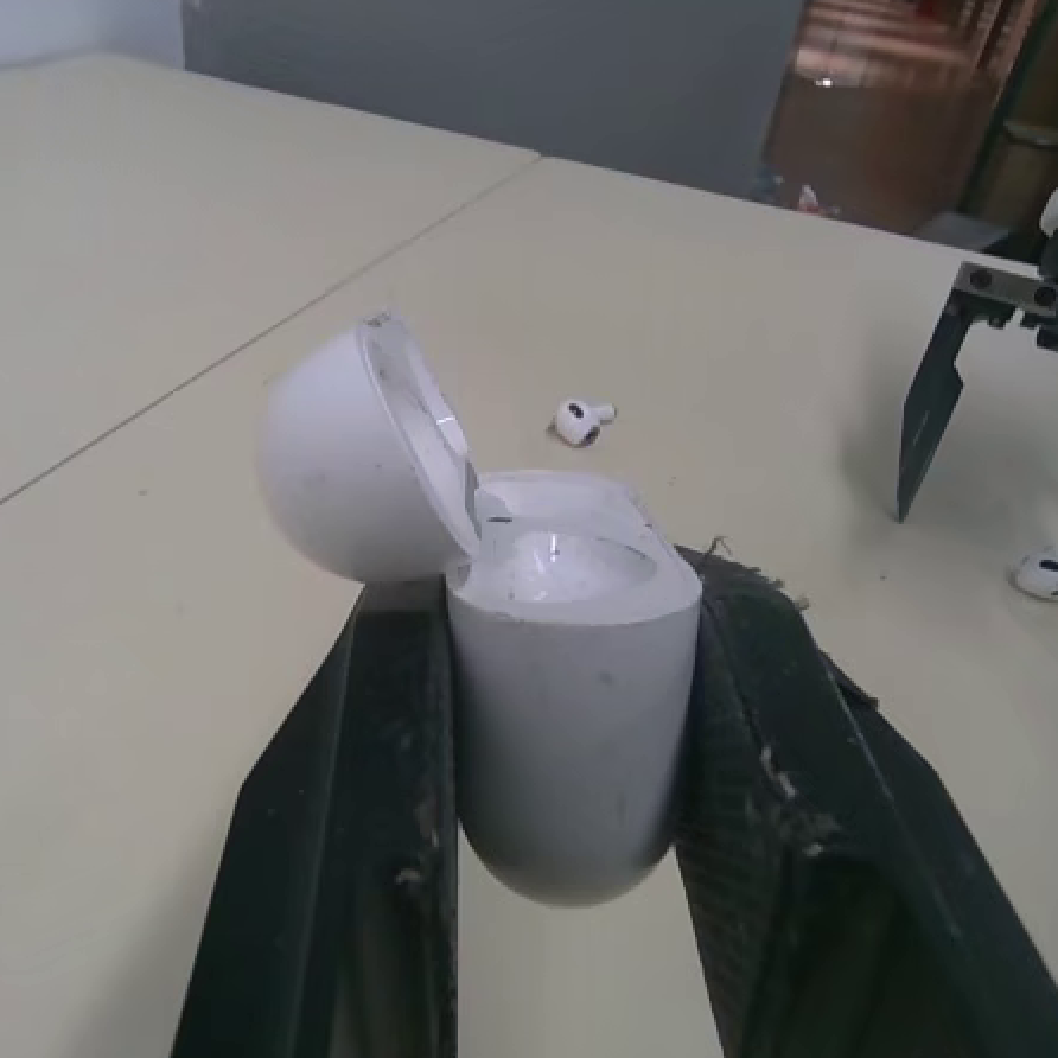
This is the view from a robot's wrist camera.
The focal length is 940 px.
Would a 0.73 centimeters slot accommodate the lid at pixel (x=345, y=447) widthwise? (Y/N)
N
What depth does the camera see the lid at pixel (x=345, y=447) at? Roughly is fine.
Around 7 centimeters
